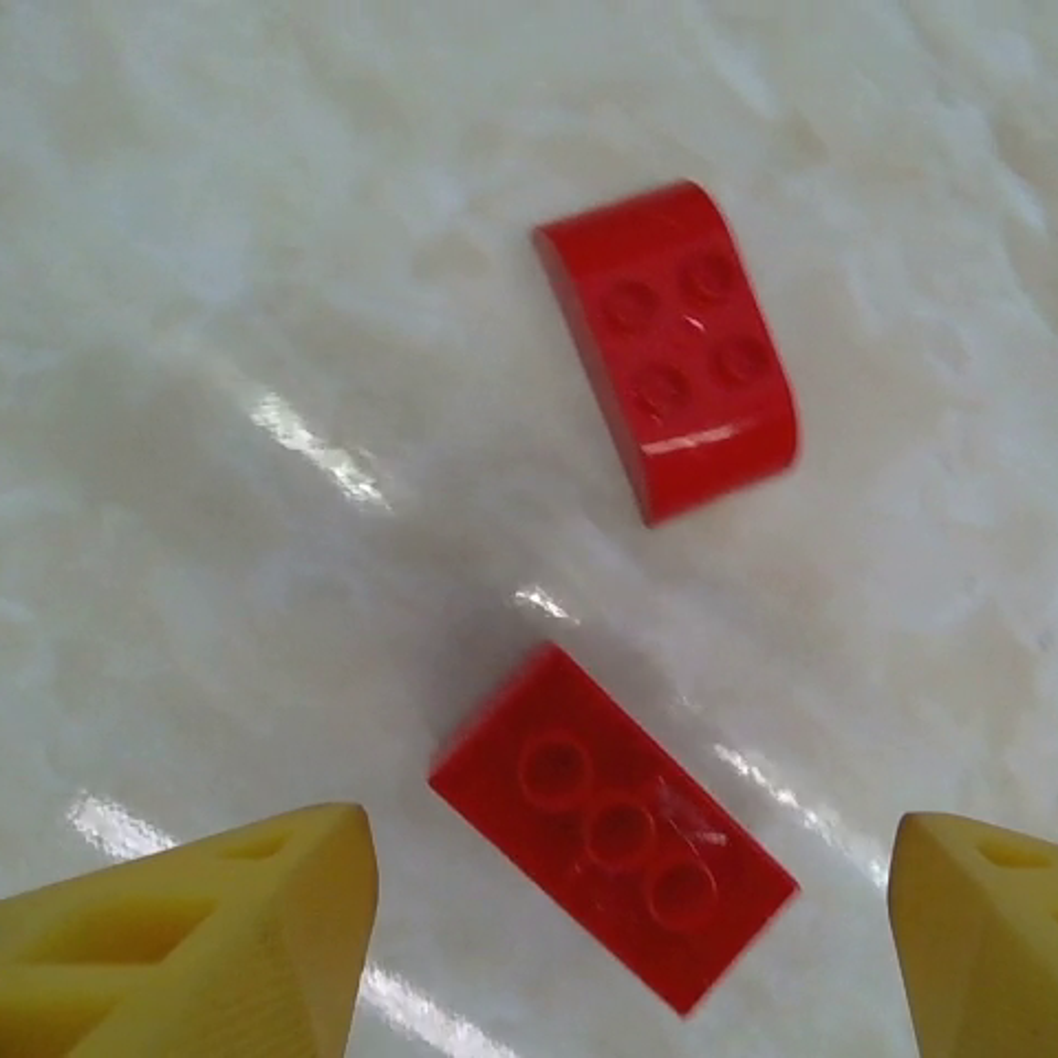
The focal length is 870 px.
**width of the flat red lego? Roughly is fine.**
32mm.

**Sanity check: how long is the flat red lego really? Roughly is fine.**
64mm.

**what is distance of the flat red lego to the camera
Roughly is fine.**
153mm.

